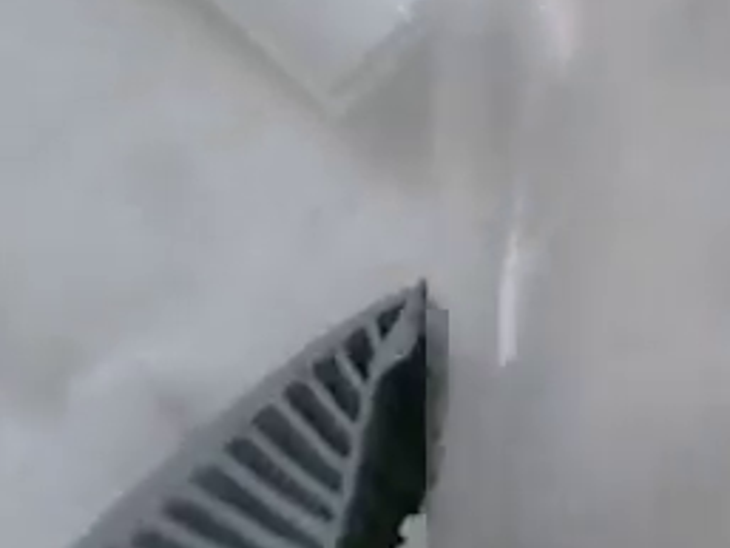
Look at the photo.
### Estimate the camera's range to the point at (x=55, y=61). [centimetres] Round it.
13 cm.

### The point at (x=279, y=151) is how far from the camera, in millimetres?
129 mm.

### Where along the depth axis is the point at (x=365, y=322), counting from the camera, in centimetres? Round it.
12 cm.

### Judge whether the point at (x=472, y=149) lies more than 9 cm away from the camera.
Yes.

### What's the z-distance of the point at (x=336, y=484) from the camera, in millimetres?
105 mm.

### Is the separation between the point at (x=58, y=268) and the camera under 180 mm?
Yes.

